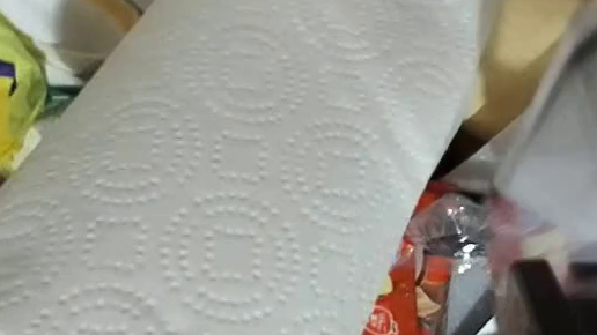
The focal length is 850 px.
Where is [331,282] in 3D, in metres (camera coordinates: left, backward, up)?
(-0.012, -0.307, -0.042)

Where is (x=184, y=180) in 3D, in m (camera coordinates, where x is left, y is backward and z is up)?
(0.039, -0.304, -0.005)

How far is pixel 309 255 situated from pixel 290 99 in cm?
6.5

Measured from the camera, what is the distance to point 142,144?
31.2 centimetres

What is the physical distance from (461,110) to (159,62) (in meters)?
0.142

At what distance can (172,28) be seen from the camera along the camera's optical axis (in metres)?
0.350

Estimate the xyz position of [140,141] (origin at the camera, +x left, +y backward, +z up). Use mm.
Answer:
(55, -313, 9)

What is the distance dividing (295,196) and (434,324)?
188 mm

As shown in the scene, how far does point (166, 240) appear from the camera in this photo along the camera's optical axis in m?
0.290

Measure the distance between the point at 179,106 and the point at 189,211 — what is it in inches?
1.78

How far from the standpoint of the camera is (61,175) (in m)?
0.310

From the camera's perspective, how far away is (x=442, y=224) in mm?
436

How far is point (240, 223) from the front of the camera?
301 mm

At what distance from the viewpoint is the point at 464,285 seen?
17.71 inches

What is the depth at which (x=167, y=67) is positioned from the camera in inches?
13.19

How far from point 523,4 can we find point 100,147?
0.211 metres

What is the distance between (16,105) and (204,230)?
0.313 meters

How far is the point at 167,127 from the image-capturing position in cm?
31.7
